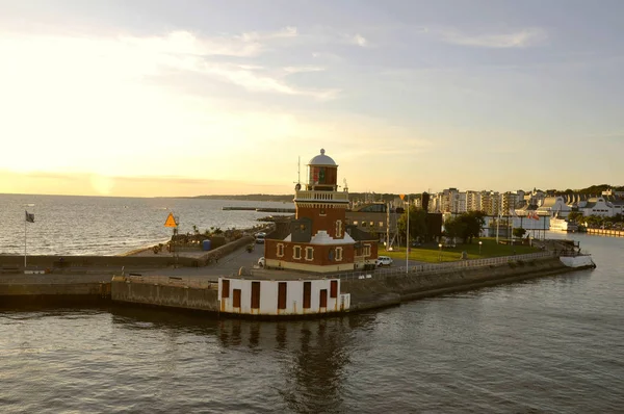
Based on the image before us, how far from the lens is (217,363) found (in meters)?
39.9

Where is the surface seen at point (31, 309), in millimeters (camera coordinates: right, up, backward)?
(-27757, -10145, -54781)

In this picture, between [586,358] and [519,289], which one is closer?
[586,358]

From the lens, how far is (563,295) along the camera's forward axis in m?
73.4

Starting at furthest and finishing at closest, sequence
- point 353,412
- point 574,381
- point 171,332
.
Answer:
point 171,332 → point 574,381 → point 353,412

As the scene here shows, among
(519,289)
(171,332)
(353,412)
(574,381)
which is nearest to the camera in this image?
(353,412)

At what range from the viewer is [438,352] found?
44156 mm

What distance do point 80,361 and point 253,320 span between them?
16313 millimetres

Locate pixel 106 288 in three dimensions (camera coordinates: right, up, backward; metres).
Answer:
(-21.68, -8.62, -58.38)

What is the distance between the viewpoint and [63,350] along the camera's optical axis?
1652 inches

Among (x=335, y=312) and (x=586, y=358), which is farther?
(x=335, y=312)

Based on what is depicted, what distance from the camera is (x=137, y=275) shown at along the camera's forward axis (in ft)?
196

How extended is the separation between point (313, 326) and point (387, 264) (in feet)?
88.8

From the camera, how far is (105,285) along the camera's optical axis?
58.4 m

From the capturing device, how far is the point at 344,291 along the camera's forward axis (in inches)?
2324

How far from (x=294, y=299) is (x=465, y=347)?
16.2 m

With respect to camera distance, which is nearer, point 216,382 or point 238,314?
point 216,382

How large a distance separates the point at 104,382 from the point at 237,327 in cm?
1547

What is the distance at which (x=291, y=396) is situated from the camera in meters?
34.5

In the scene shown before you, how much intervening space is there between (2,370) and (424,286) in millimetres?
47806

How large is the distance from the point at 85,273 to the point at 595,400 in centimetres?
5131

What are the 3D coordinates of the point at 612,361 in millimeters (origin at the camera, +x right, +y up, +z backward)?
(23154, -11918, -42688)

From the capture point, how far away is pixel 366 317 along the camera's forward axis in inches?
2178
